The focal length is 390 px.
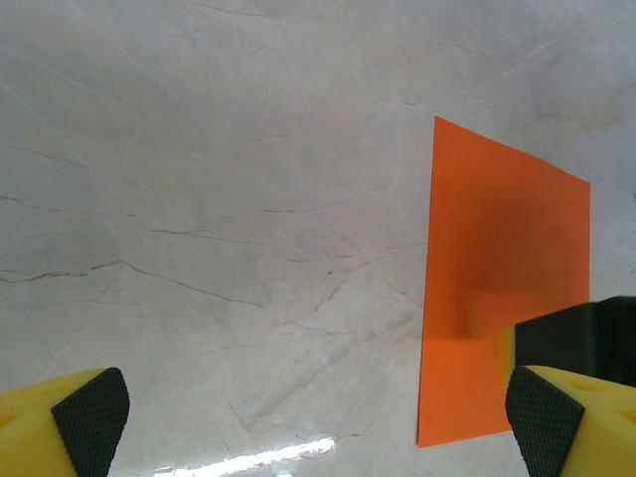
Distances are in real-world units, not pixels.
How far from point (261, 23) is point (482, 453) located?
0.272 meters

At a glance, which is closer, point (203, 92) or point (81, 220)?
point (81, 220)

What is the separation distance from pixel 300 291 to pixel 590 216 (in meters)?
0.286

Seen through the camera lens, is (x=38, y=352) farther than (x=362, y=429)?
No

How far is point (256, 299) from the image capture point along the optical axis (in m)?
0.169

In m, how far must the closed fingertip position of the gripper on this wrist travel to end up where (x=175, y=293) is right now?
0.082

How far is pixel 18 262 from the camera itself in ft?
0.418

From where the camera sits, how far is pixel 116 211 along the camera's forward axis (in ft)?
0.470

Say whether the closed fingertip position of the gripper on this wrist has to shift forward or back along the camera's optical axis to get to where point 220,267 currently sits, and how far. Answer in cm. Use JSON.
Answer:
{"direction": "forward", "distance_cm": 6.9}

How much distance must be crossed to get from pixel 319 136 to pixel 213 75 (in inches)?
2.21

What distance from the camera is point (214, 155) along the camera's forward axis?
16.3 cm

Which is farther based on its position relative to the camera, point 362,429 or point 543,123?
point 543,123

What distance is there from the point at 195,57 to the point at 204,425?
15.1 centimetres

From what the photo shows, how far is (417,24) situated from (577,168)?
0.193 meters

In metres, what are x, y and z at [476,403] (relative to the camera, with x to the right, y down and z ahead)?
(0.101, 0.101, 0.239)

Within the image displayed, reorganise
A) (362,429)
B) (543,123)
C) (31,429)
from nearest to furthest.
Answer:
(31,429)
(362,429)
(543,123)

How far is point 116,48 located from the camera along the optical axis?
14.6 centimetres

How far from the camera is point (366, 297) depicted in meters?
0.200

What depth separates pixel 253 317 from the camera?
0.168 meters

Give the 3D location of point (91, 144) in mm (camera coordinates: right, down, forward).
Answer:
(-80, -35, 140)

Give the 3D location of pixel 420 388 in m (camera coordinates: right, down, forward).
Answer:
(0.060, 0.082, 0.216)

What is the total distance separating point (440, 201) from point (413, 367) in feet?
0.319

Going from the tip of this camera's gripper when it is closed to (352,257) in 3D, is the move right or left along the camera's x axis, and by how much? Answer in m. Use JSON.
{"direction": "right", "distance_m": 0.019}

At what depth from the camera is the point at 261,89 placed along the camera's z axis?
0.176m

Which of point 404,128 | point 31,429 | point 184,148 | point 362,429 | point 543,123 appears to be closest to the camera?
point 31,429

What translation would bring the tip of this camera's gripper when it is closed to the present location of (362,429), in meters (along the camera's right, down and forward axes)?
(0.024, 0.060, 0.101)

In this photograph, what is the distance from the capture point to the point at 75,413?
0.246 feet
